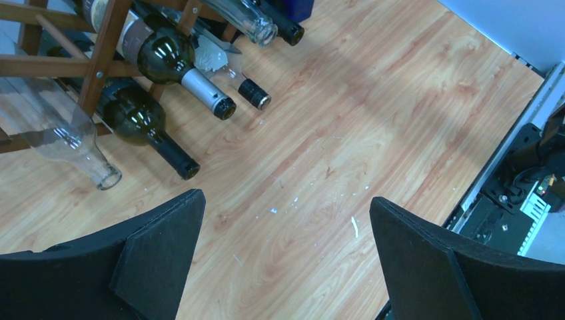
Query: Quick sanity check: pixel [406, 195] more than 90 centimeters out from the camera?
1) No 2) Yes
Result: 1)
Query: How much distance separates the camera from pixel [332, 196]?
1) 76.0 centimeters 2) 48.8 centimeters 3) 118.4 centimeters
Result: 2)
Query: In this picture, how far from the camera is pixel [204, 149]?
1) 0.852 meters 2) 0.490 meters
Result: 2)
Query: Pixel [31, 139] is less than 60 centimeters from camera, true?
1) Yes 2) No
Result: 1)
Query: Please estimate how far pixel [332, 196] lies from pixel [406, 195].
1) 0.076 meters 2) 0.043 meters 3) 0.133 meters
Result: 3)
